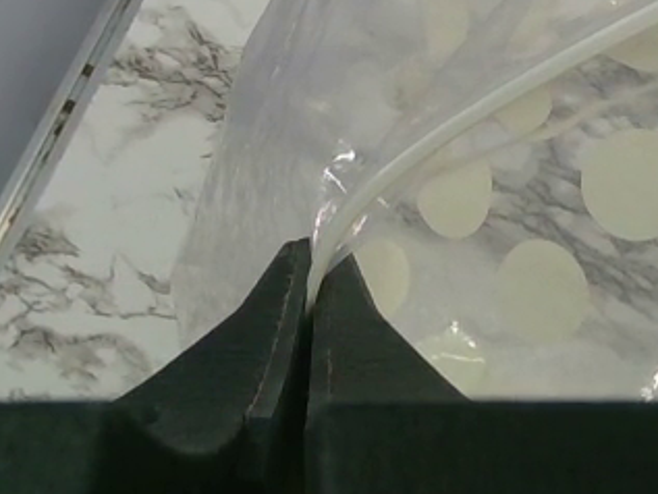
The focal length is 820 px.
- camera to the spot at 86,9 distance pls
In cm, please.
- 55.1 cm
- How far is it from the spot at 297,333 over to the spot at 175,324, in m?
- 0.340 m
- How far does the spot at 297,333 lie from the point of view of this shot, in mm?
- 102 mm
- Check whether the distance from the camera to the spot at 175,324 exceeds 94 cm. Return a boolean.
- false
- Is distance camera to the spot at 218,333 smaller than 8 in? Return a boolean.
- true
